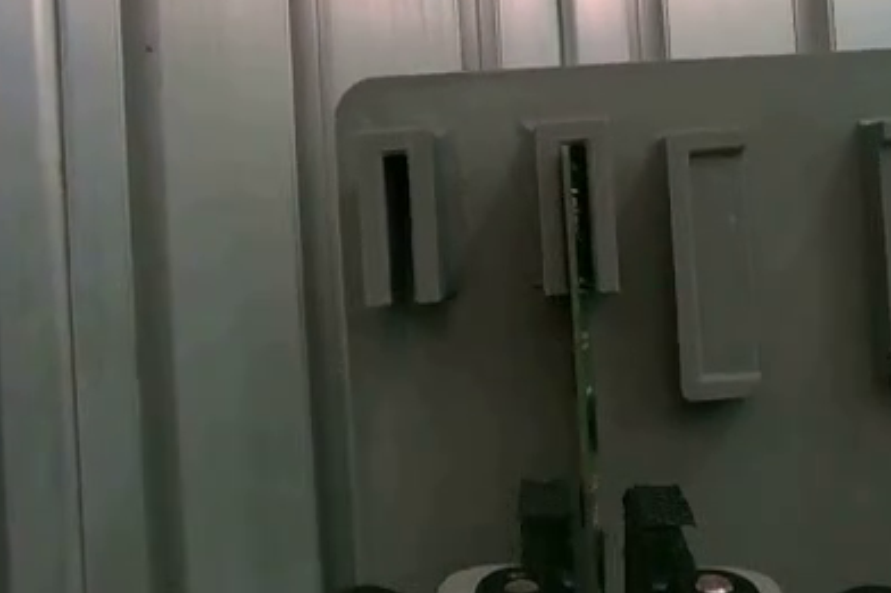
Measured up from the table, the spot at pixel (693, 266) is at 1.5 centimetres.
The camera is 21.0 centimetres above the table.
